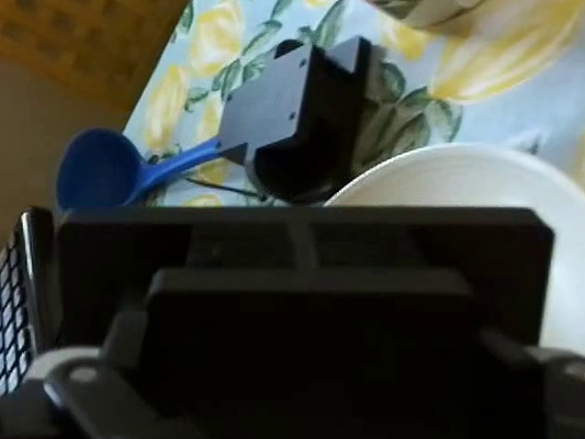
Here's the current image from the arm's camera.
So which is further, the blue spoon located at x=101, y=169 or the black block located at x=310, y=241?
The blue spoon
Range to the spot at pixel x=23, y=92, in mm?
1462 millimeters
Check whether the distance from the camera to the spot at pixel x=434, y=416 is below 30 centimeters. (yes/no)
Yes
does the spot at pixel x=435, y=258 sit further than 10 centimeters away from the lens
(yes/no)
Yes
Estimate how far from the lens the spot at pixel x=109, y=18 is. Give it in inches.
54 inches
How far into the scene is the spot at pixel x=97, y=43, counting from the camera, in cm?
138 centimeters
